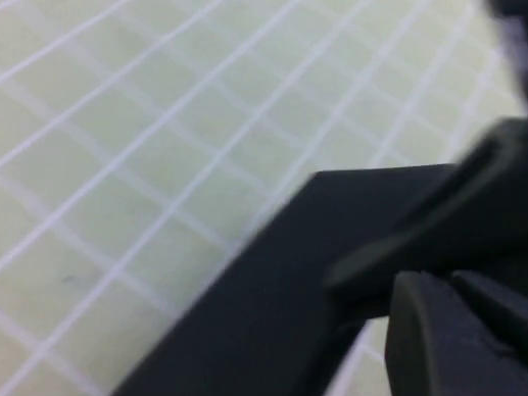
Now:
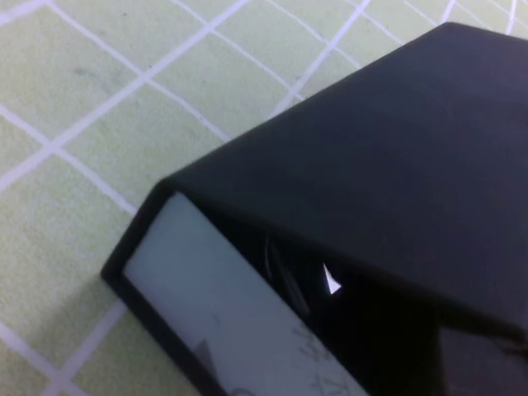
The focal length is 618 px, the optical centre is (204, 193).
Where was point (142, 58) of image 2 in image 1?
[137, 249]
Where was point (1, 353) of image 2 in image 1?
out of view
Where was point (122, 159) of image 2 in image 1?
[119, 339]
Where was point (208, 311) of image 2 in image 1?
out of view
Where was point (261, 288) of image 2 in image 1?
out of view
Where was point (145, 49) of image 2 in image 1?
[140, 240]
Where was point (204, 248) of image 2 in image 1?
out of view
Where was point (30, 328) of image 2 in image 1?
out of view
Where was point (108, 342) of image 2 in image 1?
out of view
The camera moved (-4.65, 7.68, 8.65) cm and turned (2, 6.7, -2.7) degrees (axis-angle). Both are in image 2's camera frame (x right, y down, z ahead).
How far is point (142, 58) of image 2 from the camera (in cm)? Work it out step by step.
In image 1: (137, 249)
Lens distortion: small
Corrected for the turn = (137, 249) rotated by (-2, -6.7, 2.7) degrees = (59, 267)
Parallax in y = 267 − 58 = 209 px
Pixels from centre = 267 − 193 = 74 px
Depth = (focal length × move down − pixels from centre × move ahead) ÷ parallax = (618 × 7.68 − 74 × 8.65) ÷ 209 = (4746.24 − 640.1) ÷ 209 = 4106.14 ÷ 209 = 19.6 cm
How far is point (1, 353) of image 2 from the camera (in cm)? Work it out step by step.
In image 1: out of view, so can't triangulate
Depth by eye ≈ 11.9 cm
